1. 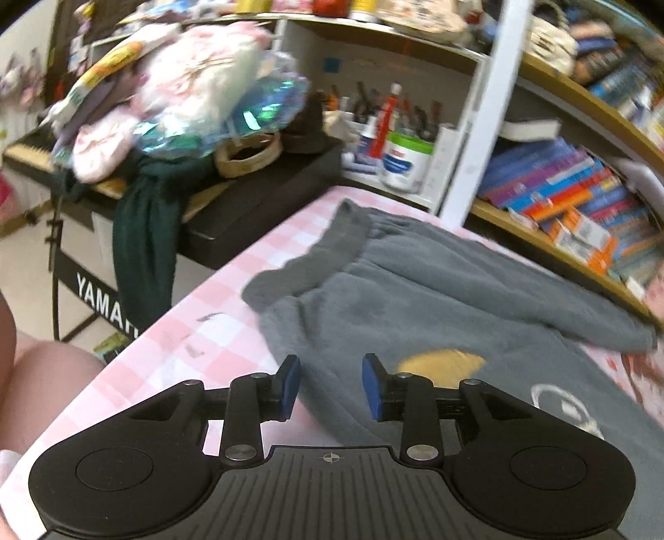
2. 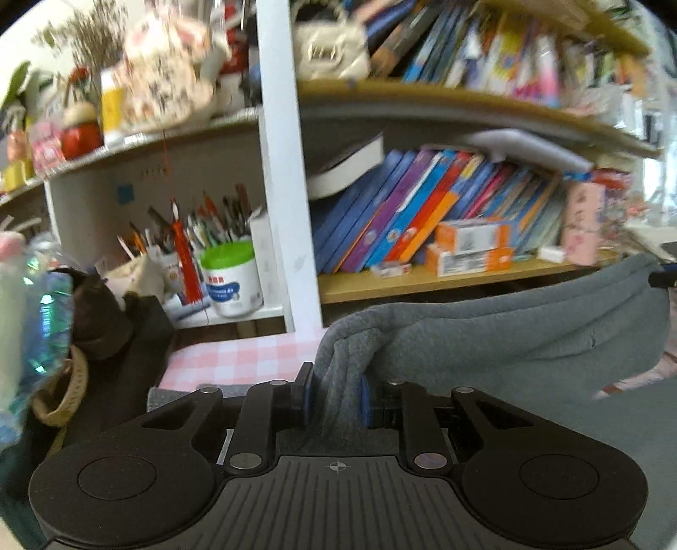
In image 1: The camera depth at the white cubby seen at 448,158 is 493 mm.
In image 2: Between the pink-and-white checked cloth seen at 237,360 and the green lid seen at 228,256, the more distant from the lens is the green lid.
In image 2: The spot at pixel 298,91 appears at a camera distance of 325 mm.
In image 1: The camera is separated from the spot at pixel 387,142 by 520 mm.
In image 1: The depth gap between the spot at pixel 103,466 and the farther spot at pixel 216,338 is 149 mm.
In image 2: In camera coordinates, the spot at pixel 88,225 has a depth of 459 mm.
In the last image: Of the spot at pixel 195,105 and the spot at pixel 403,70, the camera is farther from the spot at pixel 403,70.
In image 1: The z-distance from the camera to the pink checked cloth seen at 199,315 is 205 mm.
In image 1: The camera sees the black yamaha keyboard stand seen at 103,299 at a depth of 677 mm.
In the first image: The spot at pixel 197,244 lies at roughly 285 mm from the camera.
